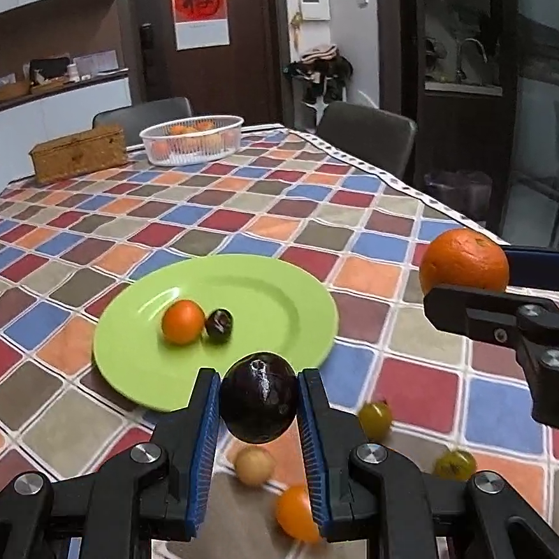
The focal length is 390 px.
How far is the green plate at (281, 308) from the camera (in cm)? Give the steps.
Real span ≈ 22.1 cm
Edges: (95, 361), (326, 290)
Span in the image = sqrt((326 - 95)^2 + (361 - 290)^2) = 242 px
Depth = focal length * real span / span in the image = 390 * 22.1 / 242 = 35.6 cm
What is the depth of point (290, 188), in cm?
68.0
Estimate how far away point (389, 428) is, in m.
0.241
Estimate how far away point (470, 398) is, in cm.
26.6
